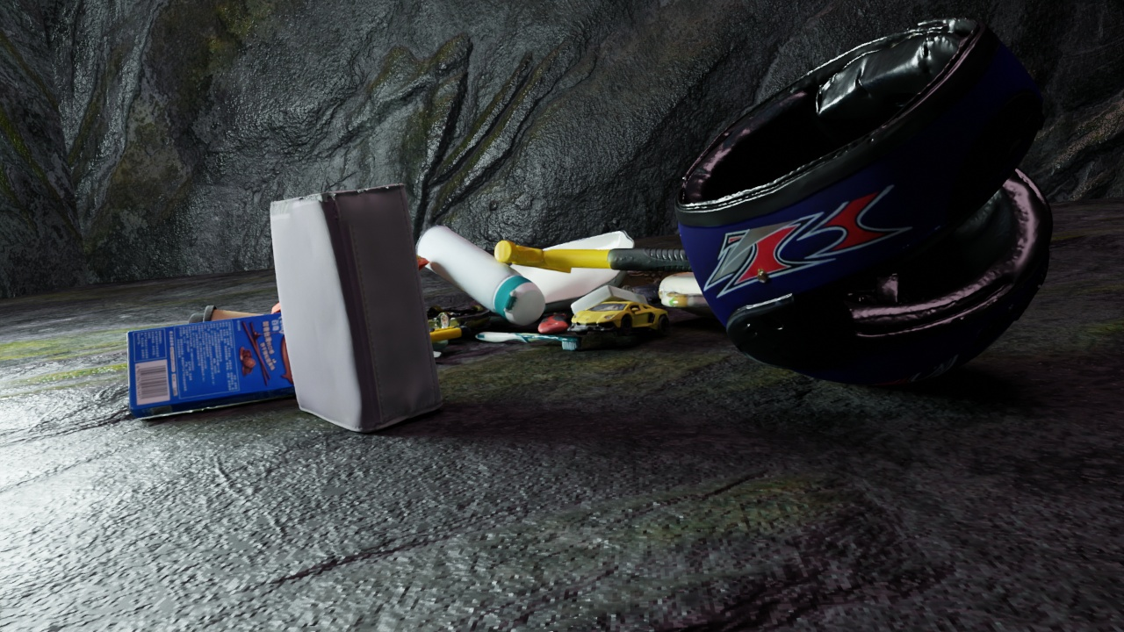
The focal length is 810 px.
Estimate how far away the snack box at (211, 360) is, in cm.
80.4
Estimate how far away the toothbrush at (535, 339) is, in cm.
97.6
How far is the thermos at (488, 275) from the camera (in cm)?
111.3
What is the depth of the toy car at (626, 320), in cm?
93.4
